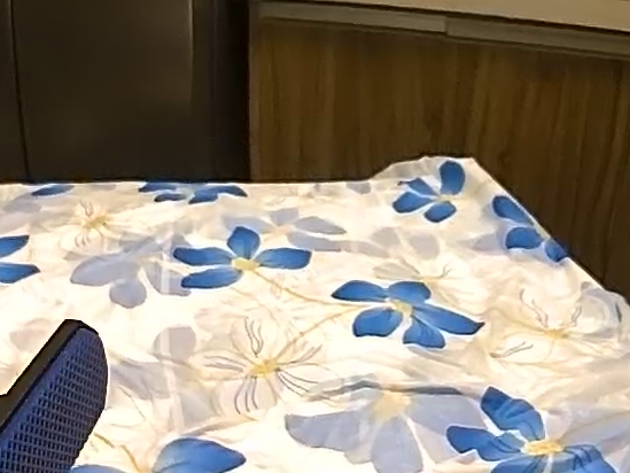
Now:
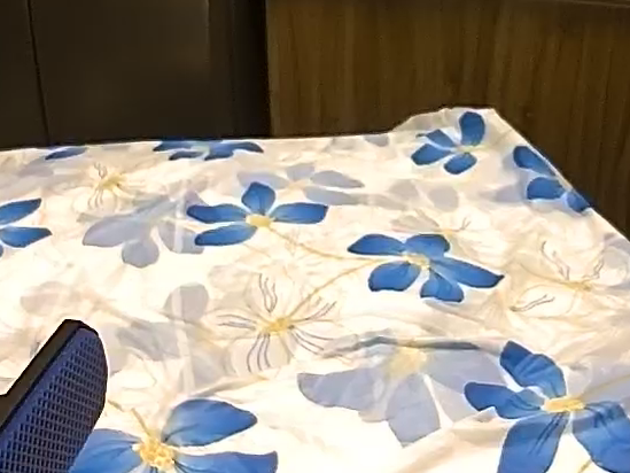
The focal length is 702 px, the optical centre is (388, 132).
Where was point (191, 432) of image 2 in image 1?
[180, 469]
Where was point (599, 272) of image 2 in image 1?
[576, 320]
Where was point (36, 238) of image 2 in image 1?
[24, 274]
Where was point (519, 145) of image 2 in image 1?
[498, 194]
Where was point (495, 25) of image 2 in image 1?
[474, 72]
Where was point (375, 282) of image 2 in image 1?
[359, 328]
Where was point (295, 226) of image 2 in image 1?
[280, 271]
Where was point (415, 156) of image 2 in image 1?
[397, 204]
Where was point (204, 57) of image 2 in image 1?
[187, 97]
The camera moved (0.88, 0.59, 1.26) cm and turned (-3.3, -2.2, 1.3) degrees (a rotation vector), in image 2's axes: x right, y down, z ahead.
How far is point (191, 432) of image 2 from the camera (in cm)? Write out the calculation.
In image 1: (180, 469)
Lens distortion: too large to triangulate
Depth ≈ 31.0 cm
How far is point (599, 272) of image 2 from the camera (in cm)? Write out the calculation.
In image 1: (576, 320)
Lens distortion: too large to triangulate
Depth ≈ 46.2 cm
